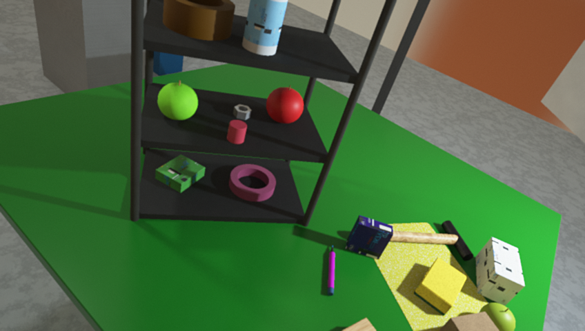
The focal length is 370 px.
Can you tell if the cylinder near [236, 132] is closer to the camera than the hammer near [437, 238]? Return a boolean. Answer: true
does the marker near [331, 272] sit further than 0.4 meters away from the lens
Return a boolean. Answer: true
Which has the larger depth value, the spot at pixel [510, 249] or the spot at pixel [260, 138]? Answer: spot at pixel [510, 249]
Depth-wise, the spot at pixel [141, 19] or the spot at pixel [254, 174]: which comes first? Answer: spot at pixel [141, 19]
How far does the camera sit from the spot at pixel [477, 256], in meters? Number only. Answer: 0.906
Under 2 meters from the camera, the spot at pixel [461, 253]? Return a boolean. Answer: true
